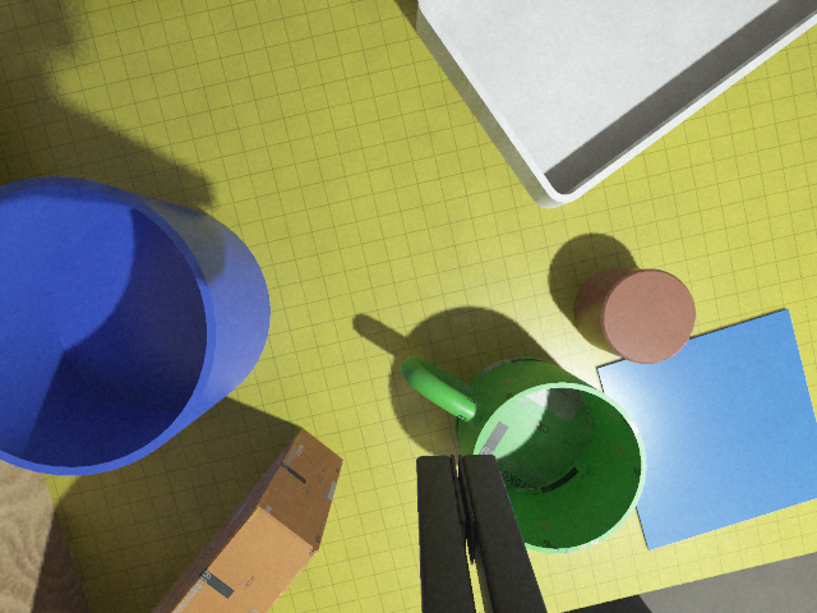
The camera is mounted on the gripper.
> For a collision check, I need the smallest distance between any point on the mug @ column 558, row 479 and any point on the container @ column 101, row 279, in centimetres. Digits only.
7.0
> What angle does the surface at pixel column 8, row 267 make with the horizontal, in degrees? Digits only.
90
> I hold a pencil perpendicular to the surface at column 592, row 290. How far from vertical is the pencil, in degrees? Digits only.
90
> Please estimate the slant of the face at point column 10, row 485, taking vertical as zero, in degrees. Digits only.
0
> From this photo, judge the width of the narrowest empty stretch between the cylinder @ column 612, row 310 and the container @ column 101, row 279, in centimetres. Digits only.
15.9
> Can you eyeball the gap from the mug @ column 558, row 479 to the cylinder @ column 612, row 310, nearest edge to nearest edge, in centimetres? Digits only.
1.9
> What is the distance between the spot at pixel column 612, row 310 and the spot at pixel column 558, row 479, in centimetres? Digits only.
9.9
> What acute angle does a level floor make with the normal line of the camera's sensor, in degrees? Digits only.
85
